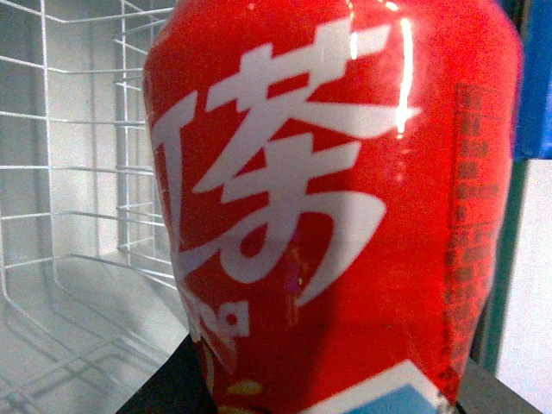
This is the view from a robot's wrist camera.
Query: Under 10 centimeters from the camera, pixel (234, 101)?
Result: Yes.
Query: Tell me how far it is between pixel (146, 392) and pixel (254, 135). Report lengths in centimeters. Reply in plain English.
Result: Close to 5.2 centimeters.
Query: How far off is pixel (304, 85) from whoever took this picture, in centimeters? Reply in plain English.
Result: 5.6 centimeters.
